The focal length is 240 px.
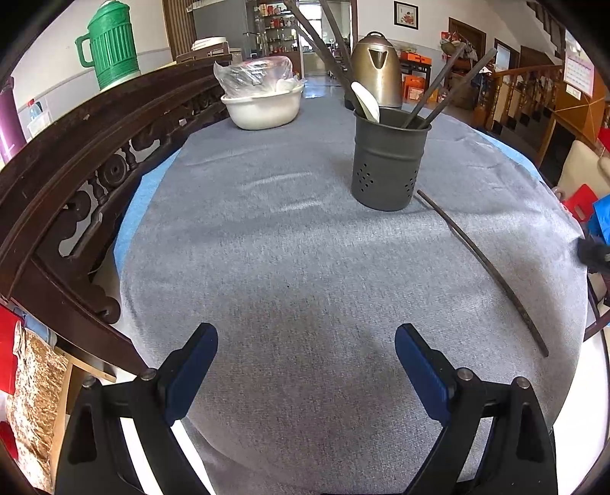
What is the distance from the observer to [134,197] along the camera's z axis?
30.5 centimetres

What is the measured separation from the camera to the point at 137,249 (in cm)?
23.1

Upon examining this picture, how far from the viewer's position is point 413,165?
20.4cm

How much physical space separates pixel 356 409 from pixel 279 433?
0.06m

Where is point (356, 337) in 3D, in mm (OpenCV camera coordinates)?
(39, 57, 166)

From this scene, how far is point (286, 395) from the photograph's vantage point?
0.466 feet

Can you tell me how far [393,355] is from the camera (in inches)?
6.08

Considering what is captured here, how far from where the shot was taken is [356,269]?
0.667 feet

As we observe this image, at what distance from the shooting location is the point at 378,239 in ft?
0.73

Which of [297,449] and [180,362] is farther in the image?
[297,449]

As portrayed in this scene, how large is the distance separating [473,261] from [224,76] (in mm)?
521

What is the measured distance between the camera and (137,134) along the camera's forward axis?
0.31m

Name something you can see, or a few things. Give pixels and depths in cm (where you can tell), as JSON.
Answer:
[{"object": "white basin", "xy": [263, 109], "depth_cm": 38.6}, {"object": "dark grey perforated utensil holder", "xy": [388, 160], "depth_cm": 20.0}, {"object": "grey tablecloth", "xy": [305, 248], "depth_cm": 22.1}, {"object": "brass kettle", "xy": [376, 69], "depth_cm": 39.1}, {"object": "white spoon", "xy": [365, 102], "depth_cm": 16.7}, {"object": "green jug", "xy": [111, 46]}]

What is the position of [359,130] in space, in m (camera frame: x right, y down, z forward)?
(0.054, -0.128, 0.199)

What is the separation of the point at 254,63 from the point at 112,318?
21.05 inches

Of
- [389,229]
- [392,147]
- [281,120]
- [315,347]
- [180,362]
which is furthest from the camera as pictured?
[281,120]

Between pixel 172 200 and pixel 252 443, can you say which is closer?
pixel 252 443

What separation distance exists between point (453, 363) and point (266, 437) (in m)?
0.15
